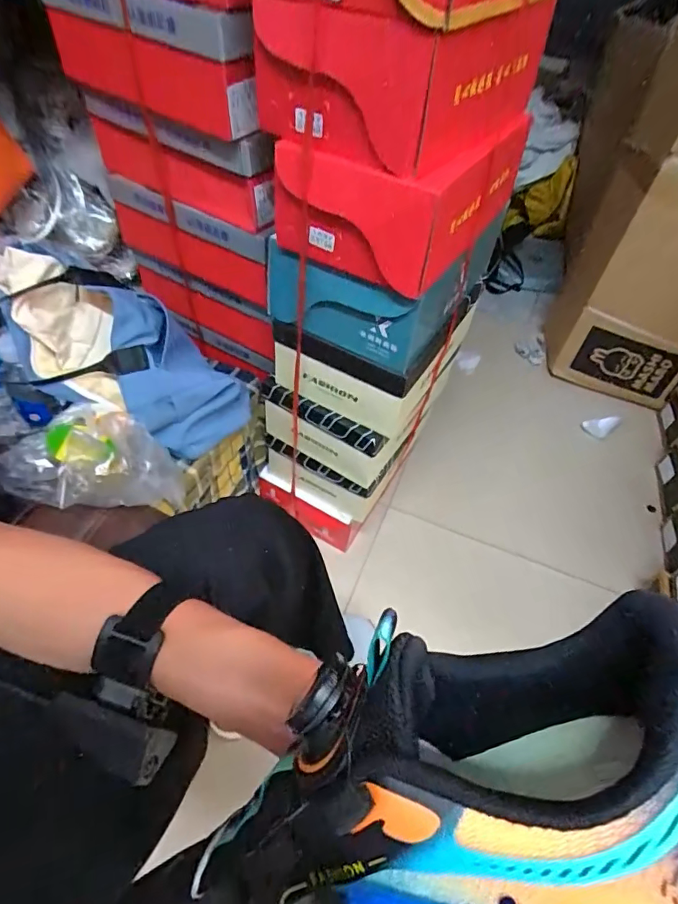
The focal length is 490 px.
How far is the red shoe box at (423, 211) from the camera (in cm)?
57.9
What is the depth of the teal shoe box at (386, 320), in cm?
69.0
